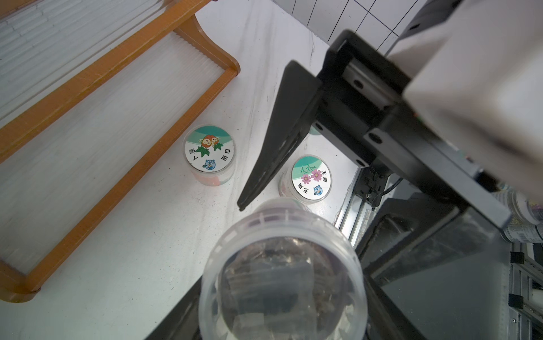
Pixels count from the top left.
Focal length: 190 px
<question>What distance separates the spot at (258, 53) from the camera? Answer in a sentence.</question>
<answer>The spot at (258, 53) appears at a camera distance of 18.8 inches.</answer>
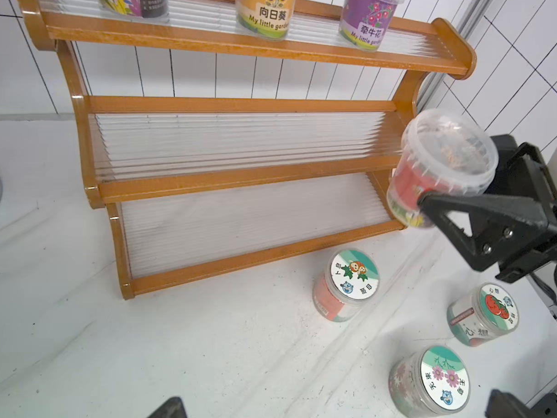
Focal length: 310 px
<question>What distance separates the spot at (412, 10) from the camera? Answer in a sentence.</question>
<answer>The spot at (412, 10) appears at a camera distance of 26.8 inches.</answer>
